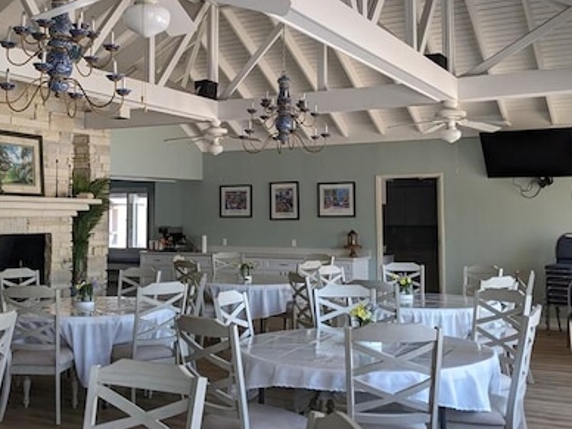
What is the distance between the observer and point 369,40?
524 centimetres

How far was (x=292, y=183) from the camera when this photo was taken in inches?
485

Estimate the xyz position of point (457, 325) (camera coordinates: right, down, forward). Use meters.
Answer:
(1.42, 0.91, 6.32)

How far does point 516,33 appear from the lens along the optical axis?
29.5ft

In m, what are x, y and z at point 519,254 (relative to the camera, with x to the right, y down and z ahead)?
(3.36, 0.56, 10.93)

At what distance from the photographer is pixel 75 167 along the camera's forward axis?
981 centimetres

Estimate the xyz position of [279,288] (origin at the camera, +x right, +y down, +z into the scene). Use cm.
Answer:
(-8, 80, 812)

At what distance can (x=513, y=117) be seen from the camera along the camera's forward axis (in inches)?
422

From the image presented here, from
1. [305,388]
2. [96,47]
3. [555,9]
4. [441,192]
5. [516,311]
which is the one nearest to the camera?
[305,388]

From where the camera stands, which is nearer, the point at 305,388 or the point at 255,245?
the point at 305,388

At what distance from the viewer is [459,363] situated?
4008 mm

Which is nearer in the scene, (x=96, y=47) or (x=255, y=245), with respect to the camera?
(x=96, y=47)

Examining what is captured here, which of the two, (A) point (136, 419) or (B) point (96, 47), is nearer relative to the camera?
(A) point (136, 419)

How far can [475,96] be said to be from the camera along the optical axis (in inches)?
293

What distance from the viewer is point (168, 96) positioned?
8056mm

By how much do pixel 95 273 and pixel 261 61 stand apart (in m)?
3.90

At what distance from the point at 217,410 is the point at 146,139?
8.10 meters

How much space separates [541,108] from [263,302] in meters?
5.15

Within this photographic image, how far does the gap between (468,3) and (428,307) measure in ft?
12.7

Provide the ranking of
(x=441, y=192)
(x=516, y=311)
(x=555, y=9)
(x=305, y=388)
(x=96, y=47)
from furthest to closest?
(x=441, y=192) → (x=555, y=9) → (x=96, y=47) → (x=516, y=311) → (x=305, y=388)

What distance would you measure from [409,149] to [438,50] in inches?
81.9

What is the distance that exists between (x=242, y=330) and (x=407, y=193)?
24.3ft

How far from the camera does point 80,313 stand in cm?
577
